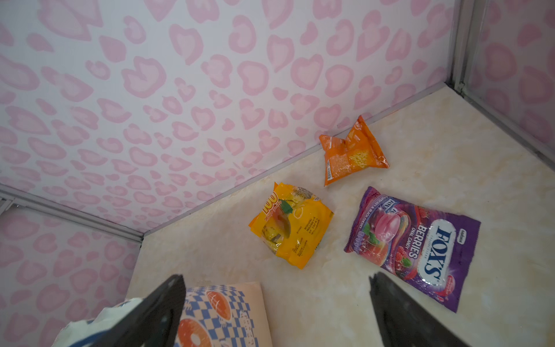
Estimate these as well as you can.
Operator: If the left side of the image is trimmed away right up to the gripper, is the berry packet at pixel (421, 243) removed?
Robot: No.
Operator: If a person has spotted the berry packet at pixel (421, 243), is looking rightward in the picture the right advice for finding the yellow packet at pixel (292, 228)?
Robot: No.
